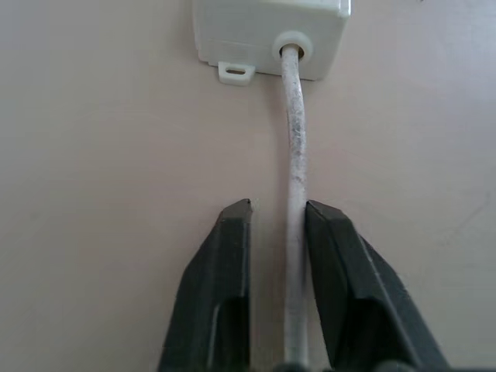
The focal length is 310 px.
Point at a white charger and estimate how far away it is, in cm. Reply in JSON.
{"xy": [242, 35], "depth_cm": 10.9}
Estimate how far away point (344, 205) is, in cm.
10.3
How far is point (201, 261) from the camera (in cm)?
6.9
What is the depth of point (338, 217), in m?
0.081
